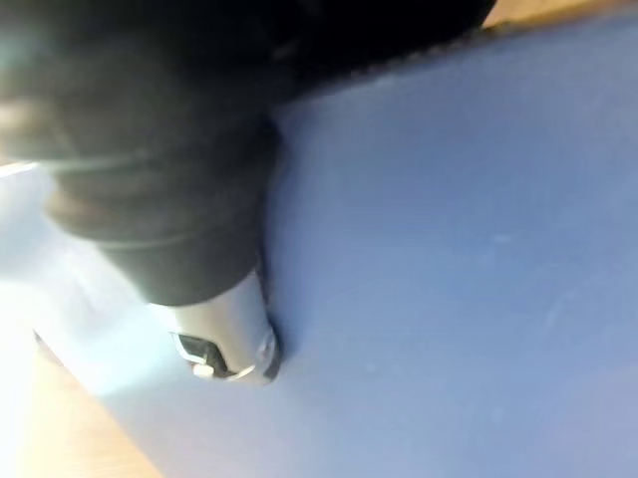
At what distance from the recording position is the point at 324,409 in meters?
0.146

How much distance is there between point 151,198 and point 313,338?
0.275 ft

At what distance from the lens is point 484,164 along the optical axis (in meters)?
0.063

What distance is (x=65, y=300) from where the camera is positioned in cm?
15.5

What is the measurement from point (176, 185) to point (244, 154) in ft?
0.052

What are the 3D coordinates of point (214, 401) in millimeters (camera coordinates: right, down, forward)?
(-43, 69, 137)

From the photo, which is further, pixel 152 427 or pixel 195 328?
pixel 152 427

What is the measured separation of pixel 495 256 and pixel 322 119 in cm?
5.1

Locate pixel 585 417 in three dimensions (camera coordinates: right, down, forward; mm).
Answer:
(78, 48, 84)

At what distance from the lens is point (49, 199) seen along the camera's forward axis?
0.068 metres

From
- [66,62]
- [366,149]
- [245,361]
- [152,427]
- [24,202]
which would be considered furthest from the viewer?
[152,427]

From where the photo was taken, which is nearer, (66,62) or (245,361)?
(66,62)

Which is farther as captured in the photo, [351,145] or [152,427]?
[152,427]

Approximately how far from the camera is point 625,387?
0.075 m

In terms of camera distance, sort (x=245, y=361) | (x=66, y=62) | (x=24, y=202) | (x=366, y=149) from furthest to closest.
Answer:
1. (x=24, y=202)
2. (x=245, y=361)
3. (x=366, y=149)
4. (x=66, y=62)

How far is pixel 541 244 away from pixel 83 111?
9.4 cm

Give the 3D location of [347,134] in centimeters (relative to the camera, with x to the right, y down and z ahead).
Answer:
(0.8, -2.6, 6.8)

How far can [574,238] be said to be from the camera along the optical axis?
64 millimetres

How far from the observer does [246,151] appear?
6.7 cm

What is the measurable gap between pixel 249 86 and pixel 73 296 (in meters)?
0.150

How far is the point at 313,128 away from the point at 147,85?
3.4 centimetres

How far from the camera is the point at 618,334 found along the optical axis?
6.9cm

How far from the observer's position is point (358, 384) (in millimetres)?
118
